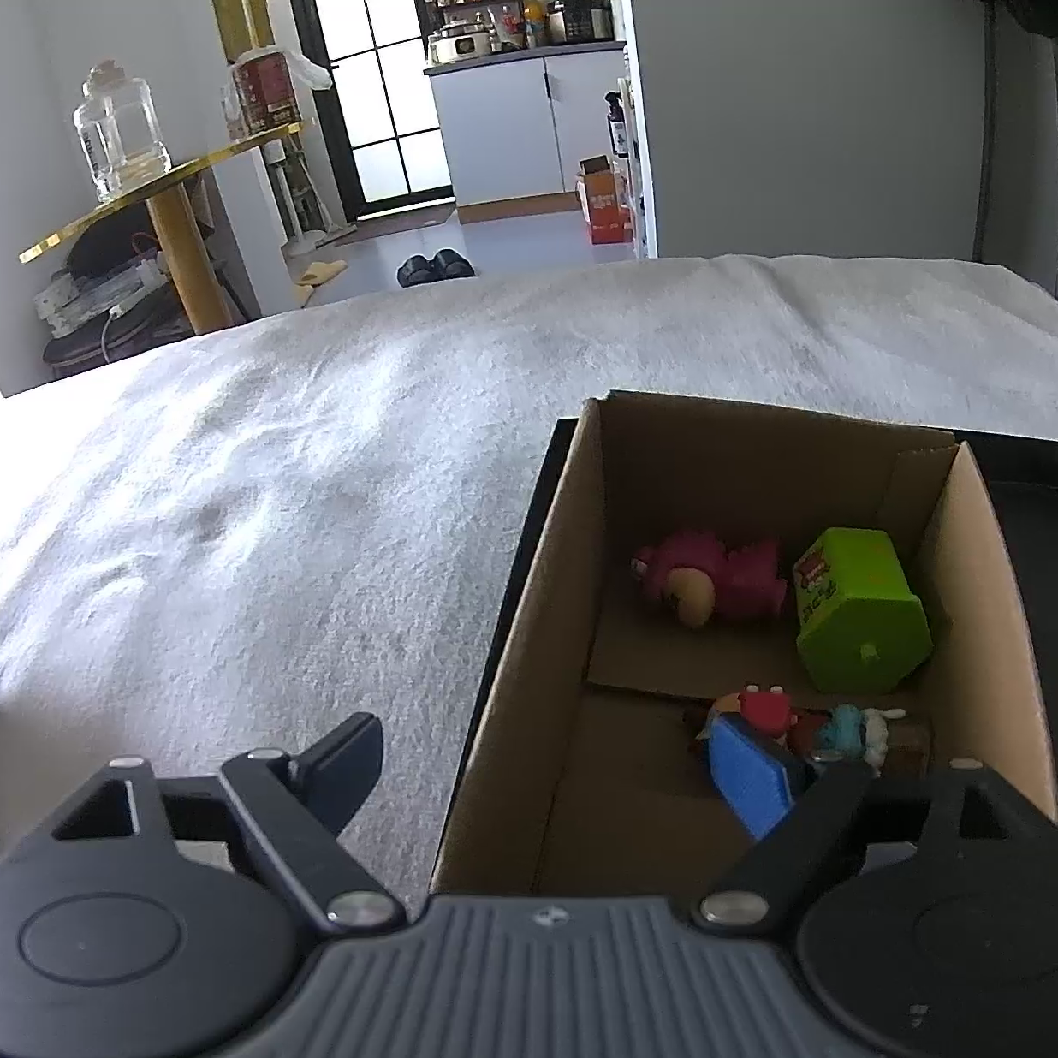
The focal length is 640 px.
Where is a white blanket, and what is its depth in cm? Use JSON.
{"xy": [211, 546], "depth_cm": 37.1}
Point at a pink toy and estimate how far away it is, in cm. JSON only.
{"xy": [691, 569], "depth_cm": 24.1}
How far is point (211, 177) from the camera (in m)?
1.208
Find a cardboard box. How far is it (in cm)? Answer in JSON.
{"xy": [581, 793], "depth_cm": 21.6}
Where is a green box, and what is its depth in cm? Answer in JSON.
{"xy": [862, 623], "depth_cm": 20.3}
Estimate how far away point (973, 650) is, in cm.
16.9
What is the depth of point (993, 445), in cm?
28.8
